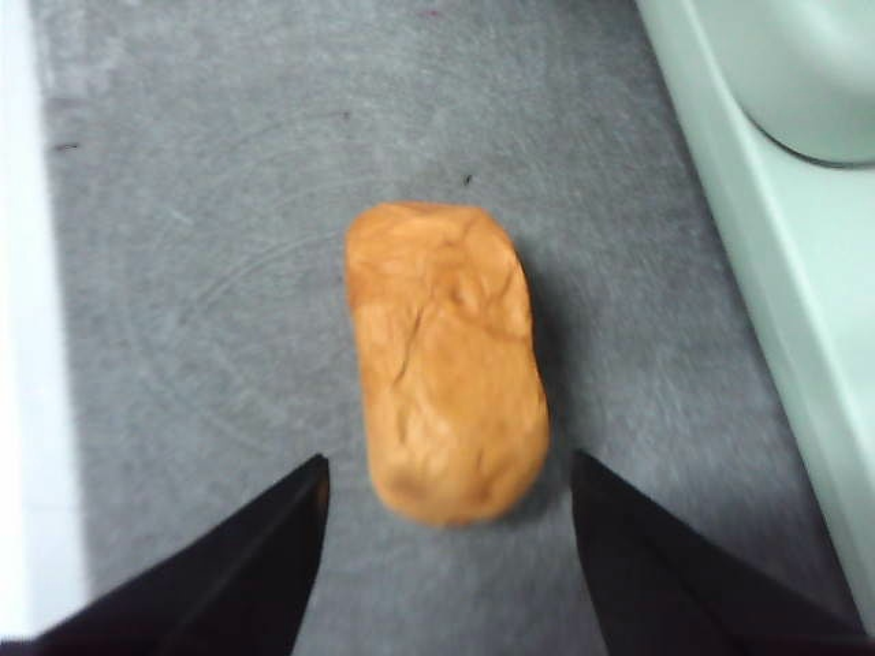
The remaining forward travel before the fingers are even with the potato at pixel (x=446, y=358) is 1.3 in.
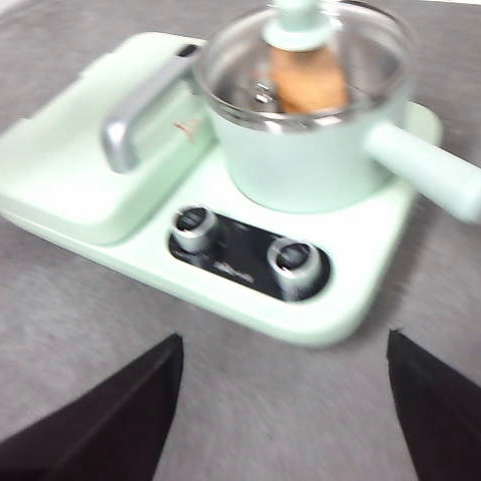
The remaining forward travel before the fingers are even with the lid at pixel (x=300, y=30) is 8.9 in.
